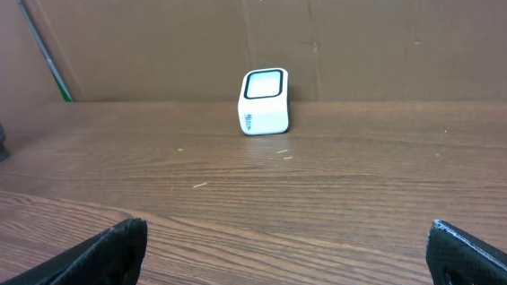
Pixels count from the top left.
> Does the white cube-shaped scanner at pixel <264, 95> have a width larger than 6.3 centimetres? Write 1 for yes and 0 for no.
1
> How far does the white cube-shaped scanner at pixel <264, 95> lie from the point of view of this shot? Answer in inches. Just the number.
20.9
